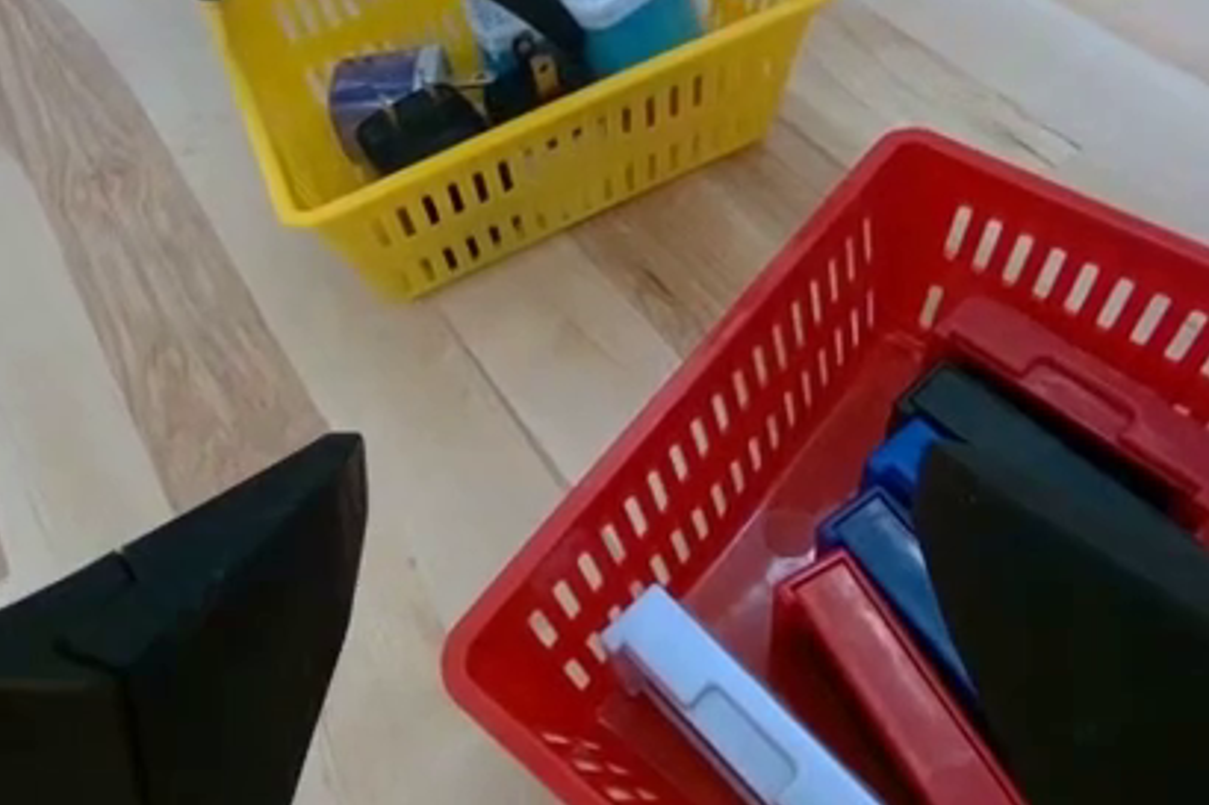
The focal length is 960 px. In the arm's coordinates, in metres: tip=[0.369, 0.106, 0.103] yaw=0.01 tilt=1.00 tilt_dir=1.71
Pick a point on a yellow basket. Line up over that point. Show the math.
Yellow basket: pixel (440, 219)
Spot straight below the gripper: (695, 672)
Error right in the image ~ -0.058 m
Error up in the image ~ 0.121 m
Image right, in the arm's axes = (cos(yaw), sin(yaw)) = (cos(0.01), sin(0.01)) = (1.000, 0.010)
Image up, in the arm's axes = (-sin(yaw), cos(yaw)) = (-0.010, 1.000)
Move = error right * image right + error up * image up = -0.058 * (1.000, 0.010) + 0.121 * (-0.010, 1.000) = (-0.059, 0.120) m
Target = tip + move = (0.369, 0.106) + (-0.059, 0.120) = (0.310, 0.226) m
Length of the move = sqrt((-0.059)**2 + 0.120**2) = 0.134 m
Lined up before the move (within 0.02 m)? 0.134 >= 0.02, so no
